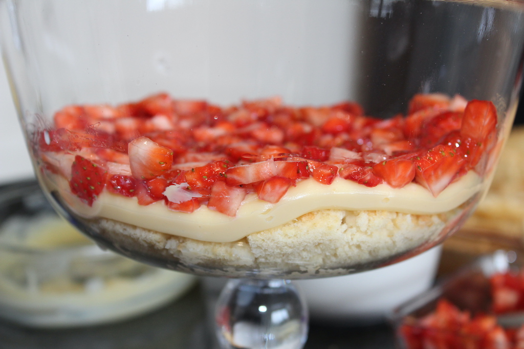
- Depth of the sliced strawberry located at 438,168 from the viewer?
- 26.5 centimeters
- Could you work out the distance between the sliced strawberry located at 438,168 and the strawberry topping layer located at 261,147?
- 7.0 centimeters
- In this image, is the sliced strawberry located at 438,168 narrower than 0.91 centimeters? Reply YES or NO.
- NO
